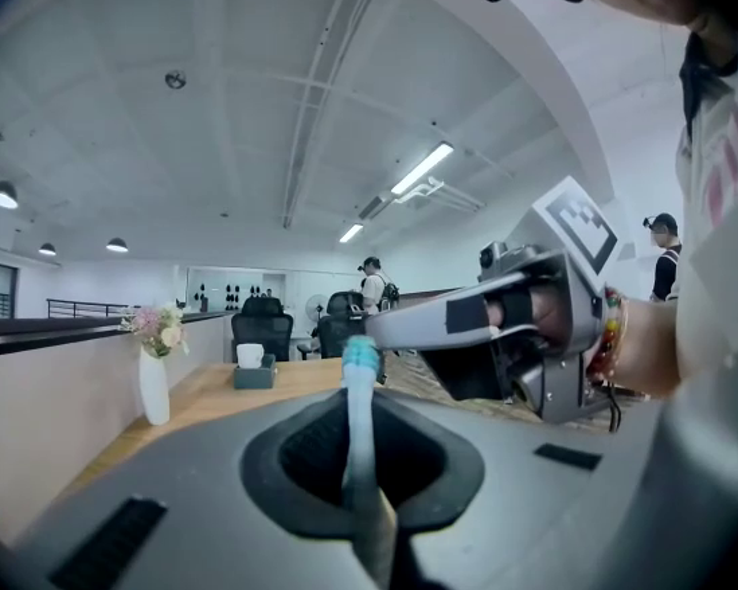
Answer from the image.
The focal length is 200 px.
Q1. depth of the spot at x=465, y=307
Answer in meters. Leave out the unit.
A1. 0.108

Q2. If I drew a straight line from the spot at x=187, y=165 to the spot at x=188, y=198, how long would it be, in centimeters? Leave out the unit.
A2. 129.5

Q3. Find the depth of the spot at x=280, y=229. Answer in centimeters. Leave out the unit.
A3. 499.2

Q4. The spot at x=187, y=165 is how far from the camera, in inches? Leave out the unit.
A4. 94.0

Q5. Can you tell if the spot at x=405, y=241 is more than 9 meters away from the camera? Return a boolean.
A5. False

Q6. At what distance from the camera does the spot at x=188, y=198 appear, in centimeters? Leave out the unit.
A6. 331.9

